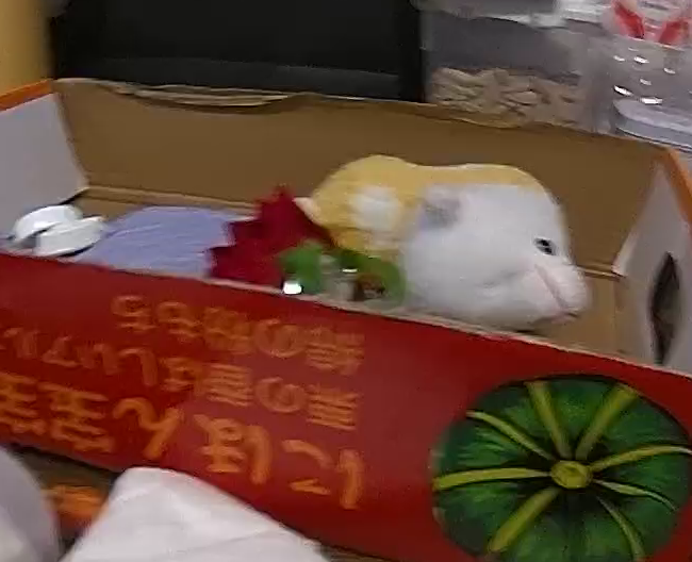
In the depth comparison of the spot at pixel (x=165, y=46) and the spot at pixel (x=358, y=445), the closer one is the spot at pixel (x=358, y=445).
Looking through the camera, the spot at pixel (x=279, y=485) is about 19.2 cm away.
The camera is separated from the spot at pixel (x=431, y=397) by 16.8 cm.
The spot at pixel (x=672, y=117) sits 48.4 cm from the camera.
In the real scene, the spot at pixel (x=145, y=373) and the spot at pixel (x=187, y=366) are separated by 1.3 cm, point to point.
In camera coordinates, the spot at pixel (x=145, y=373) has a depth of 18.8 cm.
